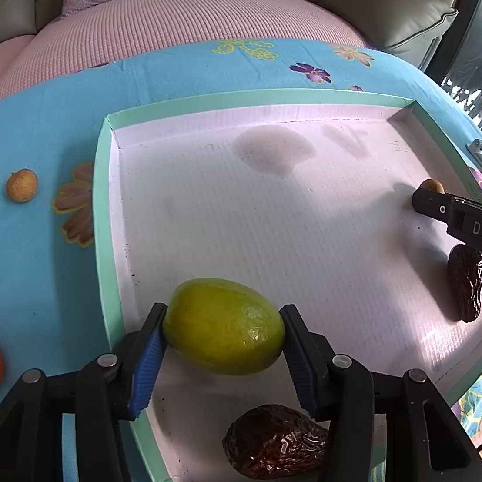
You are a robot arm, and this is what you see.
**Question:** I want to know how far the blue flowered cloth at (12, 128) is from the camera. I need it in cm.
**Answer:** About 19.1cm

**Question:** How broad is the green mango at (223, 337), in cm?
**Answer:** About 4.6cm

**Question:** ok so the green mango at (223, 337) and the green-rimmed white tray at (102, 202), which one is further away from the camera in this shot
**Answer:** The green-rimmed white tray

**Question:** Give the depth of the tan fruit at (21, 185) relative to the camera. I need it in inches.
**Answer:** About 5.7in

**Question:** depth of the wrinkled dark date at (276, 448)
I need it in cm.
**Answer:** About 7.5cm

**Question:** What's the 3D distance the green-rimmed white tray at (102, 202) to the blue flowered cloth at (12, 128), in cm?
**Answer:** About 18.9cm

